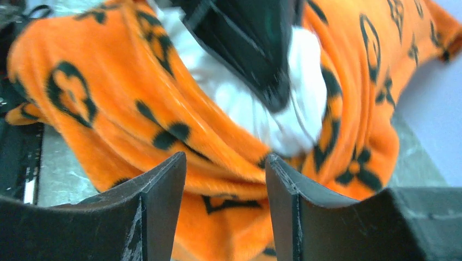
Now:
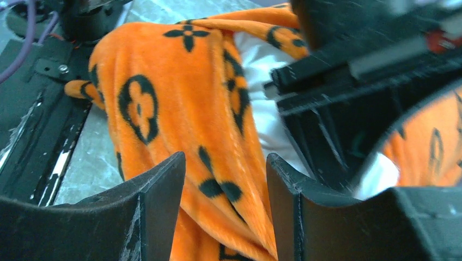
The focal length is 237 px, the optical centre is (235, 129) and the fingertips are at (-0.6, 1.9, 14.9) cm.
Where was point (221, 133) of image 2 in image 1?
[153, 82]
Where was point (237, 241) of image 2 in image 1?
[212, 184]
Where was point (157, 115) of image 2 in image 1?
[90, 93]
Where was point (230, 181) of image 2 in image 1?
[175, 122]
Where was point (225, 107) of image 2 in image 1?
[149, 57]
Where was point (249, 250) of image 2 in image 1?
[225, 187]
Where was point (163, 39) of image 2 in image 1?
[74, 23]
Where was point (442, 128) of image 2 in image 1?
[370, 13]
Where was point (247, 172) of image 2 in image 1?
[188, 106]
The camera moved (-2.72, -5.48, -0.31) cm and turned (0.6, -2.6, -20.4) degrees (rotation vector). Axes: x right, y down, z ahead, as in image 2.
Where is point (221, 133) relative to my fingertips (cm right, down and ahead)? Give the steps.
Same point in image 1: (153, 82)
Lens distortion: small
With the camera's turn undone = (153, 82) rotated by (-0.6, 2.6, 20.4) degrees = (185, 62)
Shift in y = 62 − 133 = -71 px
Pixels from centre = 62 − 129 = -67 px
Depth = (focal length × move down − pixels from centre × move ahead) / shift = (237 × (-5.48) − (-67) × (-0.31)) / (-71) = (-1298.76 − 20.77) / (-71) = -1319.53 / (-71) = 18.6 cm
Right of the camera = (x − centre x) × depth / focal length = (221 − 235) × 18.6 / 237 = -1.1 cm
Down from the camera = (y − centre y) × depth / focal length = (133 − 129) × 18.6 / 237 = 0.3 cm
From the fingertips = (right, down, depth) − fingertips = (-1.1, 0.3, 18.6) − (-0.6, 1.9, 14.9) = (-0.5, -1.6, 3.7) cm
Is that point where the fingertips would close? no
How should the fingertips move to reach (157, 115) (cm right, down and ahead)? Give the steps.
Same point in image 1: (90, 93)
Lens distortion: small
With the camera's turn undone = (90, 93) rotated by (-0.6, 2.6, 20.4) degrees = (125, 51)
Shift in y = 51 − 115 = -64 px
Pixels from centre = 51 − 129 = -78 px
Depth = (focal length × move down − pixels from centre × move ahead) / shift = (237 × (-5.48) − (-78) × (-0.31)) / (-64) = (-1298.76 − 24.18) / (-64) = -1322.94 / (-64) = 20.7 cm
Right of the camera = (x − centre x) × depth / focal length = (157 − 235) × 20.7 / 237 = -6.8 cm
Down from the camera = (y − centre y) × depth / focal length = (115 − 129) × 20.7 / 237 = -1.2 cm
From the fingertips = (right, down, depth) − fingertips = (-6.8, -1.2, 20.7) − (-0.6, 1.9, 14.9) = (-6.2, -3.1, 5.8) cm
Is that point where the fingertips would close? no
